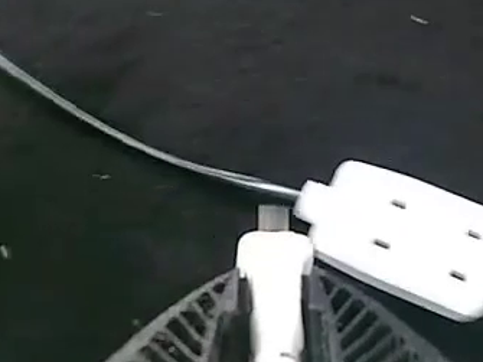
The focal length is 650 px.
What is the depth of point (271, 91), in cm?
20.3
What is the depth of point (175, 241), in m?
0.191
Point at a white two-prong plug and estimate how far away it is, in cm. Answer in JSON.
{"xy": [271, 309], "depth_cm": 12.1}
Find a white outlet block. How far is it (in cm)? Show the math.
Pixel: (417, 238)
Endpoints: (380, 289), (423, 181)
Size in the image = √((423 - 380)² + (289 - 181)²) = 116 px
True size ≈ 3.1 cm
Depth = focal length · true size / size in the image = 650 · 3.1 / 116 = 17.4 cm
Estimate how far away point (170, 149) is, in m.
0.198
